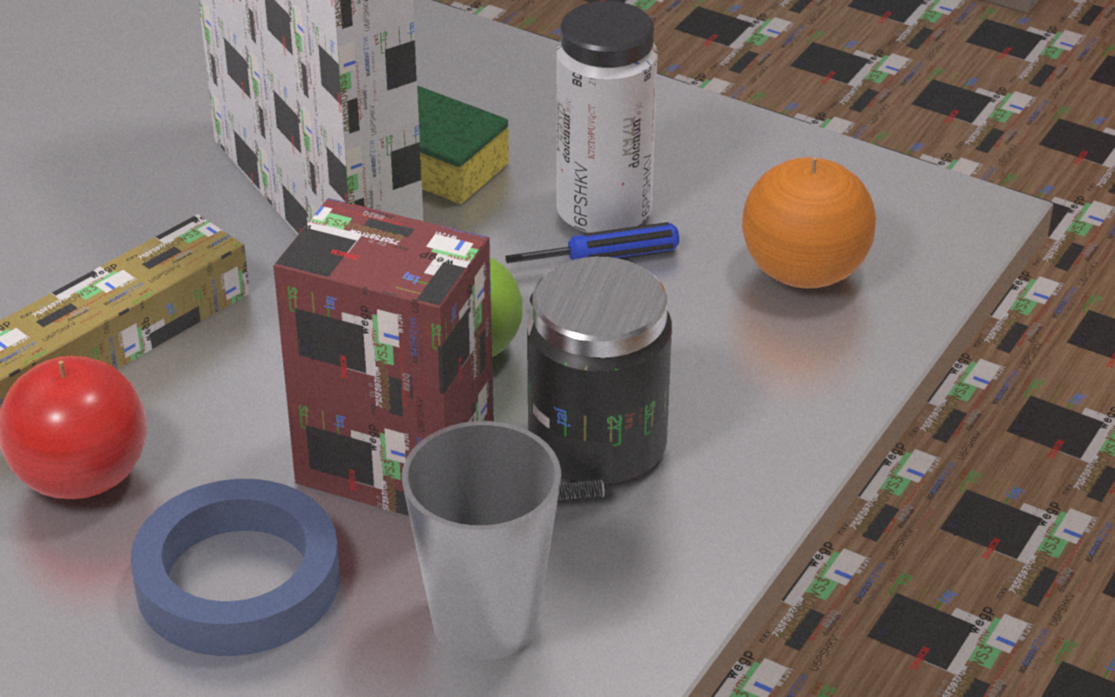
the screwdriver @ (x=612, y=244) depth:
1.42 m
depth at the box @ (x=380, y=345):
1.18 m
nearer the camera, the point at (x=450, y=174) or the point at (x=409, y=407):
the point at (x=409, y=407)
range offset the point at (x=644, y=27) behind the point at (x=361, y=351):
0.19 m
